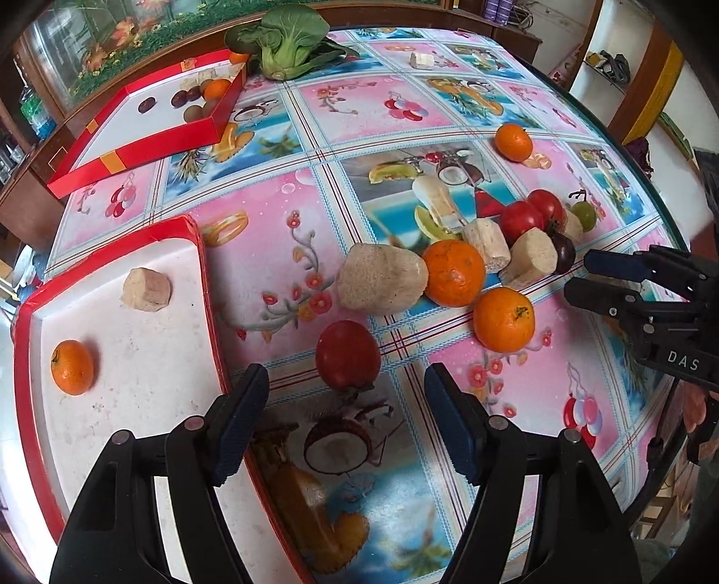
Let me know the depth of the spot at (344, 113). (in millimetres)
219 millimetres.
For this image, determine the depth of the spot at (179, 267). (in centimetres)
15.7 centimetres.
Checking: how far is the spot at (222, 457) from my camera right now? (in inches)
2.5 inches.
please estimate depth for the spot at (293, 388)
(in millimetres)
134 millimetres.
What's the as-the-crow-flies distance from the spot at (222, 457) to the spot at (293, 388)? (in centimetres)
7.0 centimetres.
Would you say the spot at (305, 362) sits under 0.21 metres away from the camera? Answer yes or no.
Yes.
